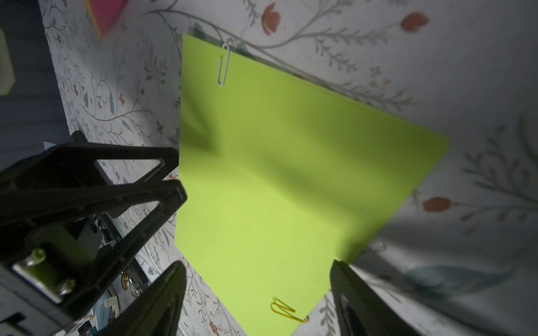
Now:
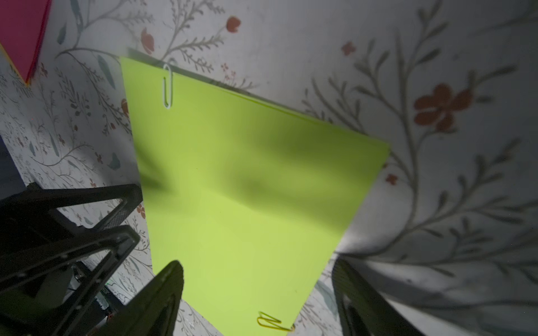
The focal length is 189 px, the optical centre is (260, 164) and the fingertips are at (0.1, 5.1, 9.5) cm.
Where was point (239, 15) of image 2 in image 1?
[429, 13]
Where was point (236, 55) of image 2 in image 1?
[400, 61]
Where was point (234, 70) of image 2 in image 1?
[388, 78]
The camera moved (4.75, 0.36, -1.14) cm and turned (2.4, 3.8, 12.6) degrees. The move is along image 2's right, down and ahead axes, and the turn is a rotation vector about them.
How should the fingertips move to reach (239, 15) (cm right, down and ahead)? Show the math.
Same point in image 1: (429, 13)
Lens distortion: small
Without the rotation = (429, 13) rotated by (-2.4, -3.8, -12.6) degrees = (370, 3)
Shift in x = 370 - 239 = 131 px
Pixels from centre = 370 - 260 = 110 px
Depth = (focal length * move right - pixels from centre * move ahead) / shift = (189 * 4.75 - 110 * (-1.14)) / 131 = (897.75 - (-125.4)) / 131 = 1023.15 / 131 = 7.8 cm
Right of the camera ~ -0.9 cm
Down from the camera ~ -5.8 cm
Offset = (right, down, depth) - fingertips = (-0.9, -5.8, 7.8) - (0.1, 5.1, 9.5) = (-1.0, -10.9, -1.7) cm
Between the fingers? no
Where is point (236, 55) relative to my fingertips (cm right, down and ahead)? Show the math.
Same point in image 1: (400, 61)
Lens distortion: small
Without the rotation = (400, 61) rotated by (-2.4, -3.8, -12.6) degrees = (356, 50)
Shift in x = 356 - 236 = 120 px
Pixels from centre = 356 - 260 = 96 px
Depth = (focal length * move right - pixels from centre * move ahead) / shift = (189 * 4.75 - 96 * (-1.14)) / 120 = (897.75 - (-109.44)) / 120 = 1007.19 / 120 = 8.4 cm
Right of the camera ~ -1.1 cm
Down from the camera ~ -4.5 cm
Offset = (right, down, depth) - fingertips = (-1.1, -4.5, 8.4) - (0.1, 5.1, 9.5) = (-1.2, -9.6, -1.1) cm
Between the fingers? no
